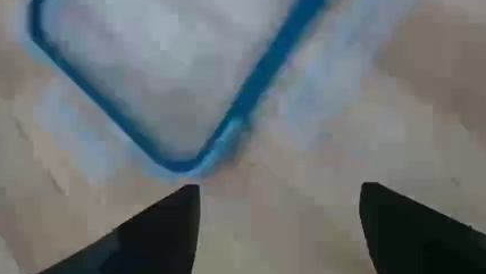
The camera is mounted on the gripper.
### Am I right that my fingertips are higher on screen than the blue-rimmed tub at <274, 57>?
No

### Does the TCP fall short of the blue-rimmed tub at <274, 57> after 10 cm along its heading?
No

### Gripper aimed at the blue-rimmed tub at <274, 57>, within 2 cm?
No

